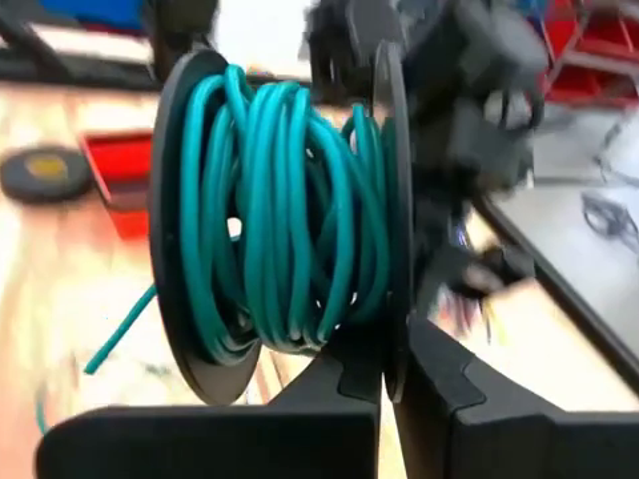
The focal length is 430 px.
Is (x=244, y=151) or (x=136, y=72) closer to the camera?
(x=244, y=151)

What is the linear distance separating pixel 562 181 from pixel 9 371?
2.89 m

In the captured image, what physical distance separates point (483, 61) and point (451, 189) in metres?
0.08

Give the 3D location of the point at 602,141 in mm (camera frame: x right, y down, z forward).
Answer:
(2202, -761, 3214)

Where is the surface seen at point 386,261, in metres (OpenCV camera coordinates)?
(0.014, 0.004, 0.087)

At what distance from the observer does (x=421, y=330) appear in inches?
3.31

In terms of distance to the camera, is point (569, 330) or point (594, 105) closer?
point (569, 330)

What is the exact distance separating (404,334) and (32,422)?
294mm

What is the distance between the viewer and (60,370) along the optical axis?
303 millimetres

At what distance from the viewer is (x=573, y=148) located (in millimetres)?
3046

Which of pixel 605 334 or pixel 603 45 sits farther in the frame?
pixel 603 45

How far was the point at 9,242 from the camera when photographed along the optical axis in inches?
14.66

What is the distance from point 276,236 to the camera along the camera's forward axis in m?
0.09

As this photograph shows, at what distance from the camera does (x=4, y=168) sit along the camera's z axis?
410mm

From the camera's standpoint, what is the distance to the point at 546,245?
6.551ft

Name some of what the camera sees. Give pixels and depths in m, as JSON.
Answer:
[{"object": "black spool", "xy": [277, 214], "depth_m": 0.089}]

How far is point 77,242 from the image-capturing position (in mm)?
389

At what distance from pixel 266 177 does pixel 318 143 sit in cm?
1.4
